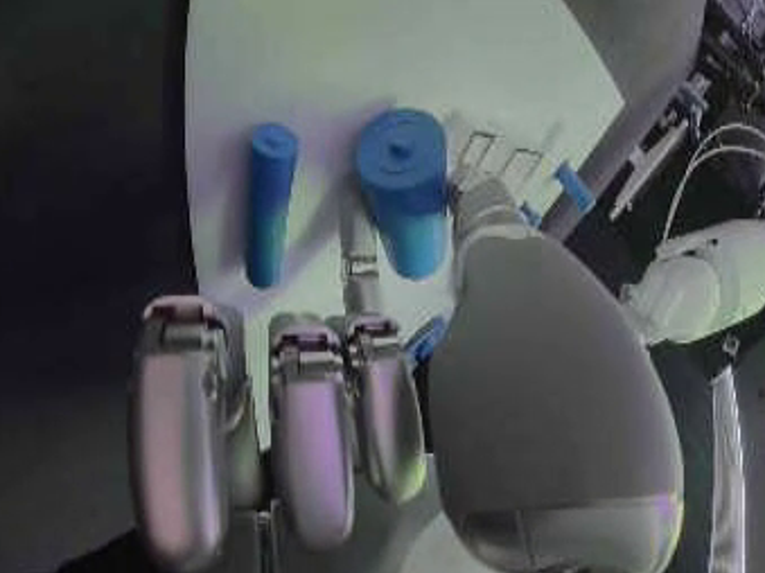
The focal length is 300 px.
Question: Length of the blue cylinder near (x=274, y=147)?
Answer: 4.8 centimetres

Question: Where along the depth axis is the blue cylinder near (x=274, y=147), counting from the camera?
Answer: 7.6 centimetres

